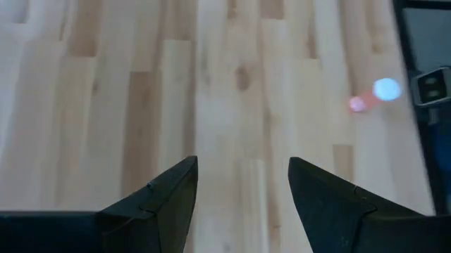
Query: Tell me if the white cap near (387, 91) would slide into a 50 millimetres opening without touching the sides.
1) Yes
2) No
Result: 1
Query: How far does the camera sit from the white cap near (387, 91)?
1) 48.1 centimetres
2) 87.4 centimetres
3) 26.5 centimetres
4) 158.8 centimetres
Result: 3
